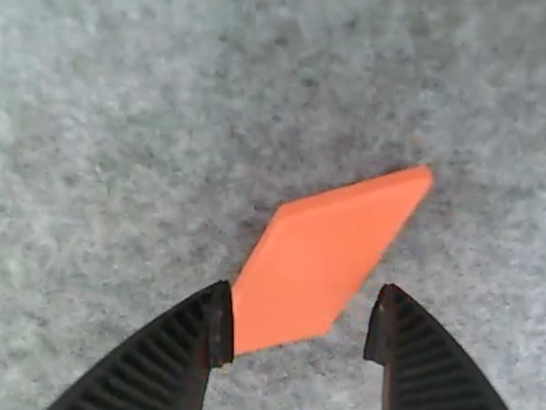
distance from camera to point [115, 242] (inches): 5.4
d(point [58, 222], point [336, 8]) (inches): 3.3
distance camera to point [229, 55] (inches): 4.6
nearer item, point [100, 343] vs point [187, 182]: point [187, 182]
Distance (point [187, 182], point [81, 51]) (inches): 1.5
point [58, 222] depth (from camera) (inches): 5.3
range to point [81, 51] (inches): 4.6
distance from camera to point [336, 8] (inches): 4.4
